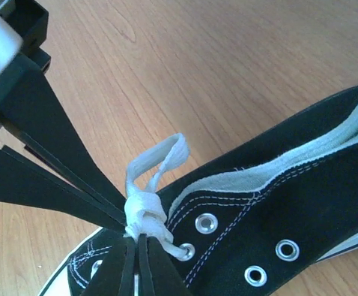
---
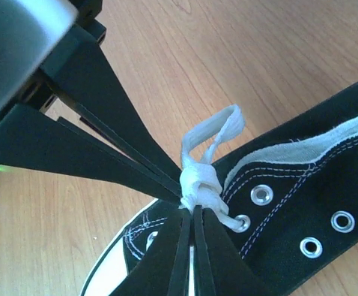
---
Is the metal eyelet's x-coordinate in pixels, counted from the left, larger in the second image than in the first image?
Yes
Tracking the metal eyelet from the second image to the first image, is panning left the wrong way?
No
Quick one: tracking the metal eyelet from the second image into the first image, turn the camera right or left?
Left
